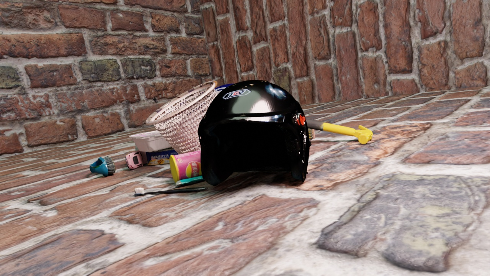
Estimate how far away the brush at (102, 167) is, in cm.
114.1
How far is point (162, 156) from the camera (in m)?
1.18
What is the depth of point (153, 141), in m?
1.17
